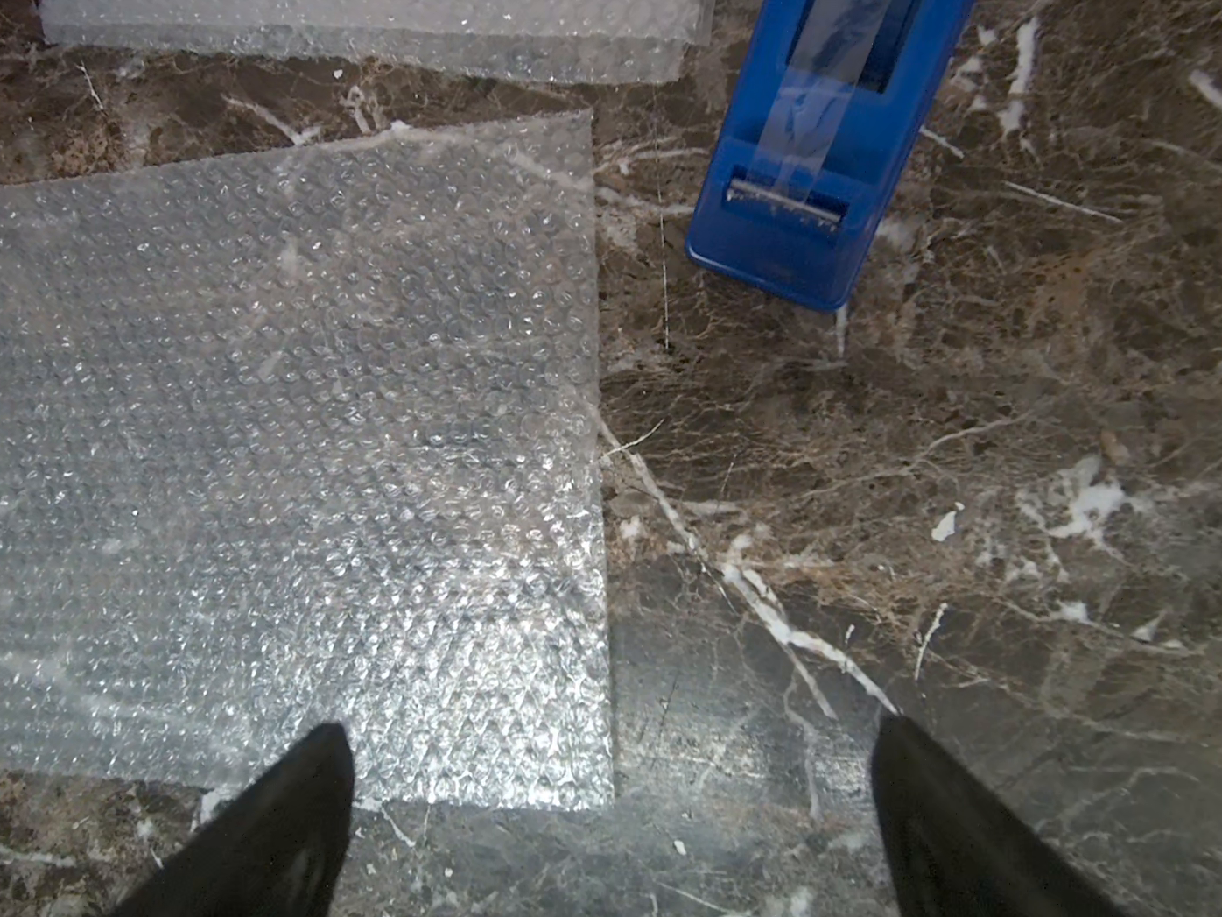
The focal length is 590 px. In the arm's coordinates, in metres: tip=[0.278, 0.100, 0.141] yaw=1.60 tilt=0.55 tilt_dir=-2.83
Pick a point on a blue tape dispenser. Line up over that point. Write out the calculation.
Blue tape dispenser: at (821, 168)
Going straight down, the gripper lands at: (670, 581)
Offset right in the image ≈ 0.045 m
Offset up in the image ≈ 0.118 m
Image right, in the arm's axes = (cos(yaw), sin(yaw)) = (cos(1.60), sin(1.60)) = (-0.029, 1.000)
Image up, in the arm's axes = (-sin(yaw), cos(yaw)) = (-1.000, -0.029)
Move = offset right × image right + offset up × image up = 0.045 × (-0.029, 1.000) + 0.118 × (-1.000, -0.029) = (-0.119, 0.042) m
New position = tip + move = (0.278, 0.100) + (-0.119, 0.042) = (0.159, 0.142) m
Distance to move = √((-0.119)² + 0.042²) = 0.126 m
Lined up before moving (within 0.02 m)? 0.126 ≥ 0.02, so no
